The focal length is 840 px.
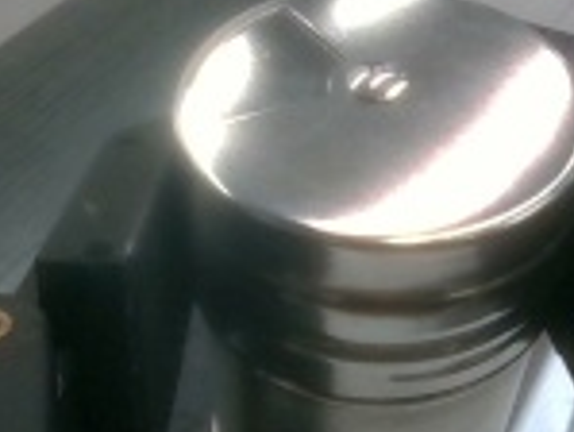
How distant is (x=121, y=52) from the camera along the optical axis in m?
0.270

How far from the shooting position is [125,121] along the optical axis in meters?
0.243

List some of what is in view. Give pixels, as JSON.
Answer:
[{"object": "shiny metal canister", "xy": [371, 287]}]

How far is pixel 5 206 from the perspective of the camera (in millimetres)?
222

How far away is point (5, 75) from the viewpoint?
0.264m

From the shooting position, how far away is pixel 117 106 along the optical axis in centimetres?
24.9
